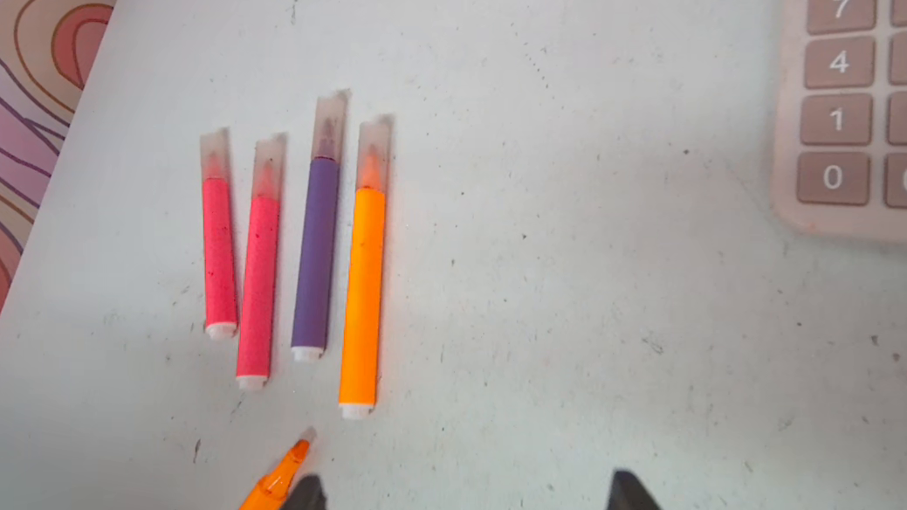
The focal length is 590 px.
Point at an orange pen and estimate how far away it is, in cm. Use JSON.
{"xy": [358, 389], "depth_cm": 25.4}
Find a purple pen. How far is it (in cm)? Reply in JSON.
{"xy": [334, 105], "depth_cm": 33.3}
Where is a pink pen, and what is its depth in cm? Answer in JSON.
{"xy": [271, 153], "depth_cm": 34.9}
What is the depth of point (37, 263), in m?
0.50
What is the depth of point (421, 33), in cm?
32.3
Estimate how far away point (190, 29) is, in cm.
48.4
